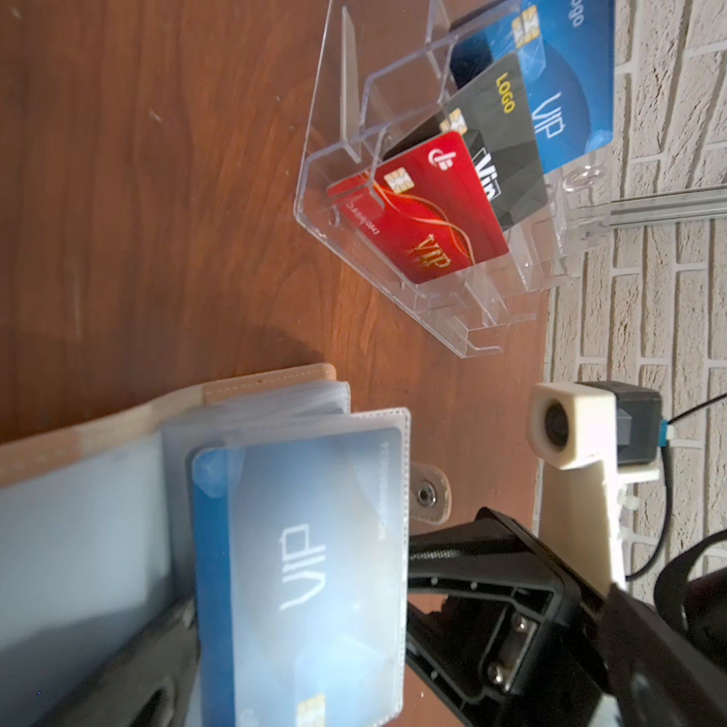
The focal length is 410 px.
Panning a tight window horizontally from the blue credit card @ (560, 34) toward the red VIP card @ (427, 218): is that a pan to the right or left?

left

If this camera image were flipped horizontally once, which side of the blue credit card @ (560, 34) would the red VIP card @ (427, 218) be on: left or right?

right

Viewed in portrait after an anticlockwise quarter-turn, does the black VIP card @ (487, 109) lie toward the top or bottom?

top

